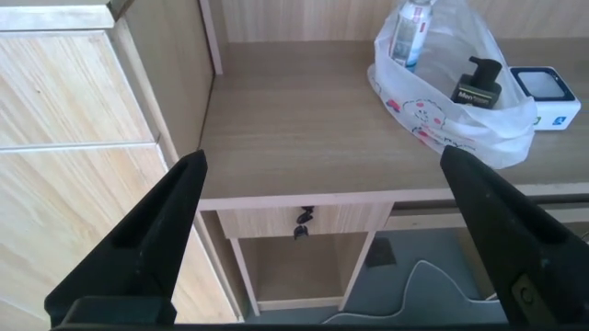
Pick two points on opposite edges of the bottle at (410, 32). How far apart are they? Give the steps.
Actual span ≈ 5.2 cm
Endpoints: (395, 28), (425, 37)
Span in the image = sqrt((425 - 395)^2 + (37 - 28)^2) = 31 px
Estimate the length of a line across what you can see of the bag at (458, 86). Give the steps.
Actual span ≈ 20.0 cm
Endpoints: (400, 123), (503, 58)
Span in the image = sqrt((503 - 400)^2 + (123 - 58)^2) = 122 px
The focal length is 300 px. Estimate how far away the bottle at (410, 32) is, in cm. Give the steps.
Depth = focal length * actual span / span in the image = 300 * 5.2 / 31 = 50.3 cm
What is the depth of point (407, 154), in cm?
49.0
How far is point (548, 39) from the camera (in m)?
0.75
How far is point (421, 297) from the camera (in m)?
1.00
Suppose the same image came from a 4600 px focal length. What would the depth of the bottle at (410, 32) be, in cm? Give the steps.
Depth = focal length * actual span / span in the image = 4600 * 5.2 / 31 = 771.6 cm
